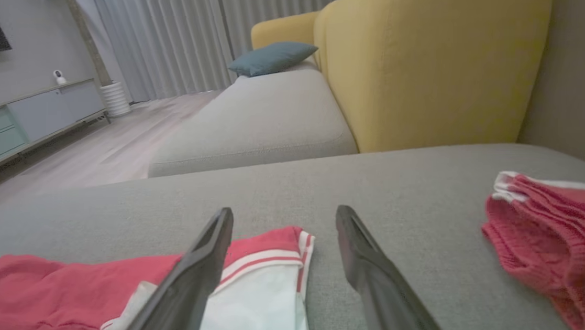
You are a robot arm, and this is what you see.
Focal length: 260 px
Q: What's the distance from my viewpoint to the blue pillow at pixel (273,57)?
A: 1655 millimetres
Q: Which is nearest the camera out of the yellow backrest at pixel (432,63) and the point at (177,17)?
A: the yellow backrest at pixel (432,63)
Q: Please estimate how far the yellow backrest at pixel (432,63) lies from the point at (206,1).
A: 3643 millimetres
Q: Tell me how far into the scene the point at (166,212) sits, measured from the camera.
A: 341 millimetres
